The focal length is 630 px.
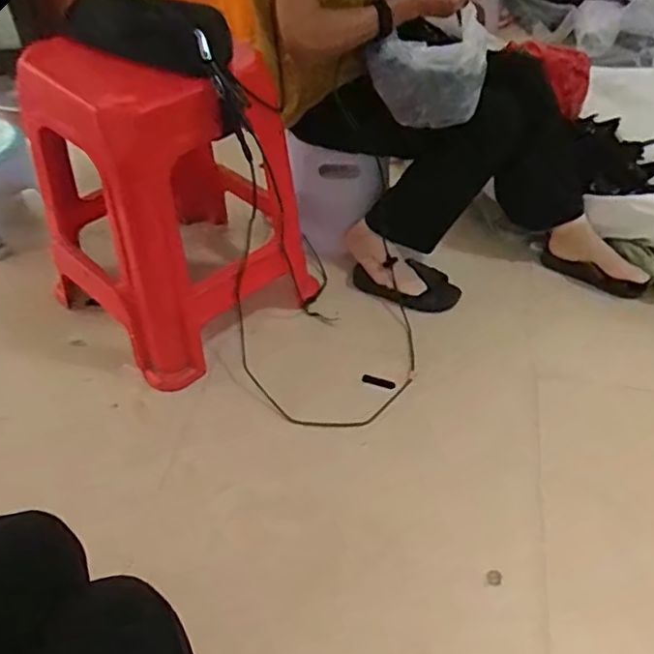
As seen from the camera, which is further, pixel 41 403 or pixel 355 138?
pixel 355 138

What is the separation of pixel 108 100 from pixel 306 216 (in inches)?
25.21

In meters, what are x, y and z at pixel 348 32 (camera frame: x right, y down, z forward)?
(0.035, -0.469, 1.024)

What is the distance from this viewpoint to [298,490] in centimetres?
97.4

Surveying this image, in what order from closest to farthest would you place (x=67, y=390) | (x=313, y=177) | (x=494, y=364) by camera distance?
(x=67, y=390) < (x=494, y=364) < (x=313, y=177)

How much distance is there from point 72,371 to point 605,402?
916 mm

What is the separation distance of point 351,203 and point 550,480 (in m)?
0.718

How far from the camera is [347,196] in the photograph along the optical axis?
1372 millimetres

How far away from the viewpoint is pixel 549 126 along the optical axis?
1185mm

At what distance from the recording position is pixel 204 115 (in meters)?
0.876

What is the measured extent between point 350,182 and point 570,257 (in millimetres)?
485

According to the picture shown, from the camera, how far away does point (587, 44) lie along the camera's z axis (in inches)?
80.80

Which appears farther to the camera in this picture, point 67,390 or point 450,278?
point 450,278

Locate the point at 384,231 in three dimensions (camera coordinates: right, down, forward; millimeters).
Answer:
(115, -189, 1264)

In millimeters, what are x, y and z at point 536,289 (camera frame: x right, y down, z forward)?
(419, -74, 1260)

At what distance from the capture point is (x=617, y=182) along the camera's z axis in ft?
4.331

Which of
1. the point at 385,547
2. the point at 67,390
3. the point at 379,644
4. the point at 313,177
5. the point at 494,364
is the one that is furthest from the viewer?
the point at 313,177

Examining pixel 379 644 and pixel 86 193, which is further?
pixel 86 193

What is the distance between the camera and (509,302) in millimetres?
1233

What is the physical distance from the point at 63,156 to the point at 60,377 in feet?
1.157

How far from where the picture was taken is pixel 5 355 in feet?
3.568

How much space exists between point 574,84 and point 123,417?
118.0cm

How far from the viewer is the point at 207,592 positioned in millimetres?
858
